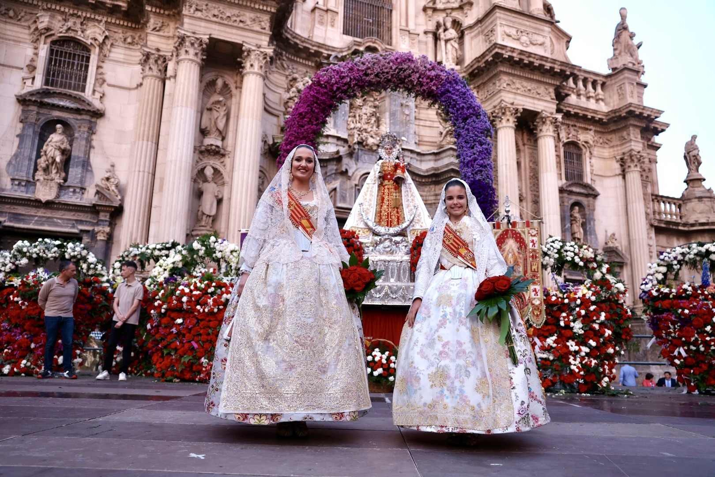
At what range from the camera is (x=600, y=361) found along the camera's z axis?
7855 mm

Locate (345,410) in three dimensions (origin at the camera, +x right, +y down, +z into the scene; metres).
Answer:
(-0.08, 1.10, 3.21)

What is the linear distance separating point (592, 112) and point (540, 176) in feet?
19.7

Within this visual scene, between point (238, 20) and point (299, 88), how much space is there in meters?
3.15

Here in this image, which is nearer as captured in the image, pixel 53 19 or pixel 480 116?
pixel 480 116

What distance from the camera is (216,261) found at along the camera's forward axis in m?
9.45

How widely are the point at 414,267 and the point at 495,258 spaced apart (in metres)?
4.31

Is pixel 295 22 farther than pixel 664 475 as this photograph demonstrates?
Yes

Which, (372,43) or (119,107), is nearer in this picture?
(119,107)

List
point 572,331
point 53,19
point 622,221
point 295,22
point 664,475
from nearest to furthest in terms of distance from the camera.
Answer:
1. point 664,475
2. point 572,331
3. point 53,19
4. point 295,22
5. point 622,221

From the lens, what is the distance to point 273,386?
3.18 meters

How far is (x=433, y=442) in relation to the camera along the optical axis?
343cm

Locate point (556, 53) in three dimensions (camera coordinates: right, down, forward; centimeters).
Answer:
(911, -846, 2286)

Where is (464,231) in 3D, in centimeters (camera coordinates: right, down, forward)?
(84, -5, 393)

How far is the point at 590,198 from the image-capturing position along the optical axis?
2239cm

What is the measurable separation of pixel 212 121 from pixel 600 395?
12.7 metres

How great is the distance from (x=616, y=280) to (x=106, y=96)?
48.4ft

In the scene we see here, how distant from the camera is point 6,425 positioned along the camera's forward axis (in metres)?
3.32

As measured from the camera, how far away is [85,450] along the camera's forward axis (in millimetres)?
2715

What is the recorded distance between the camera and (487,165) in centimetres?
1125

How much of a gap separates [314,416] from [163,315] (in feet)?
19.0

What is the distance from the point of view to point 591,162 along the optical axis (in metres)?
23.0

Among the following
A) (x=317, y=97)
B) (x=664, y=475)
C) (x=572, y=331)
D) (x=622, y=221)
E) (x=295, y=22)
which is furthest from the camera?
(x=622, y=221)
